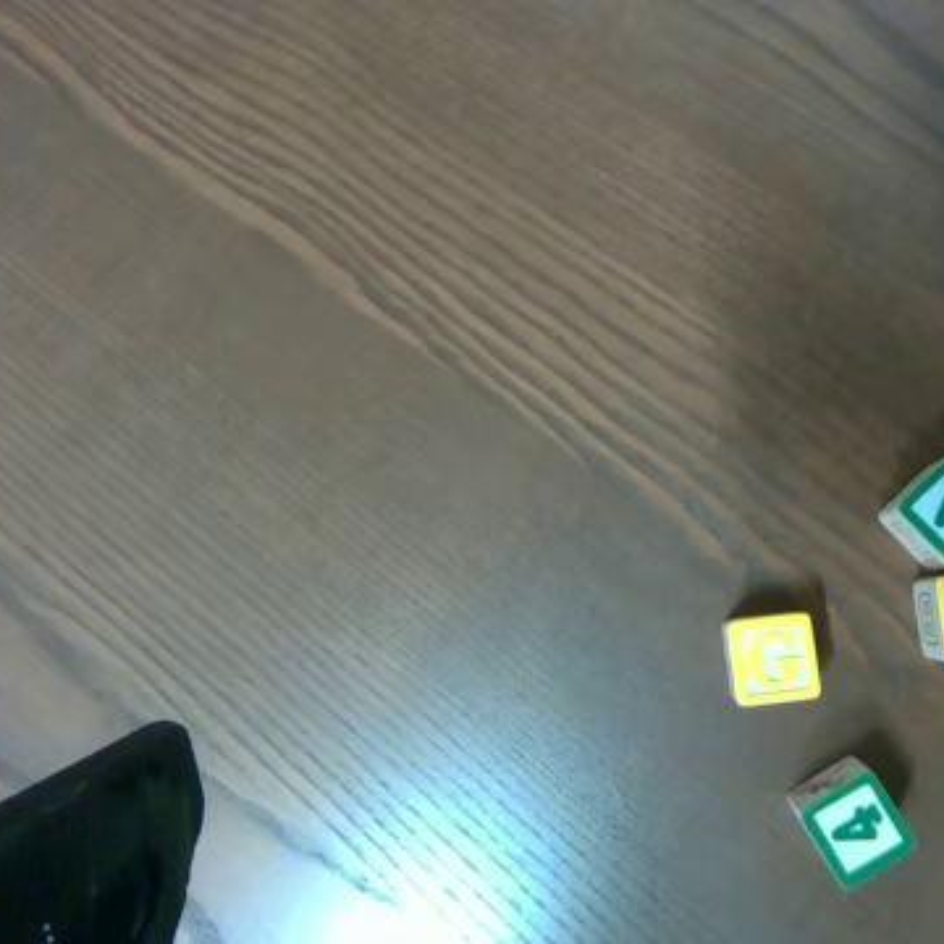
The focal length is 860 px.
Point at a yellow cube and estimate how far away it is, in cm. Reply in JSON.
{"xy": [767, 643], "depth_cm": 30.6}
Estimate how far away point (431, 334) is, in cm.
36.5
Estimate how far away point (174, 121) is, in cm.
39.2
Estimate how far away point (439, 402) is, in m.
0.360
